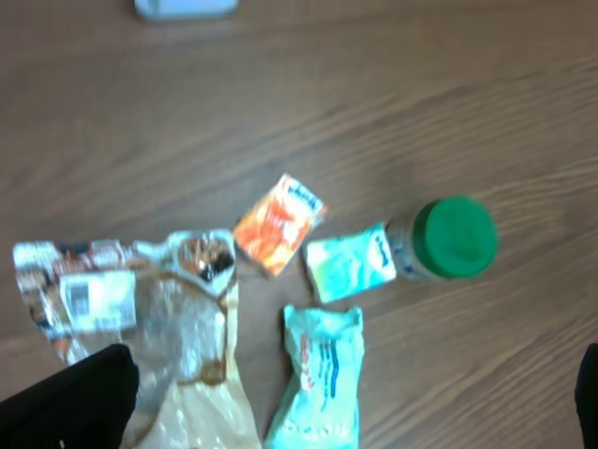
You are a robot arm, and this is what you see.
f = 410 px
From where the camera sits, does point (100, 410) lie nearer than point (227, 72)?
yes
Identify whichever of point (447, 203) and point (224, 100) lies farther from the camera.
Point (224, 100), by depth.
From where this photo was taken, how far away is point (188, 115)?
Estimated at 367 mm.
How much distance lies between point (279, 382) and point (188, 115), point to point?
Just about 245 mm.
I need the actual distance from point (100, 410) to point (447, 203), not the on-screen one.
Straight line: 280 mm.
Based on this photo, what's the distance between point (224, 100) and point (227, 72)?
Just about 27 mm.
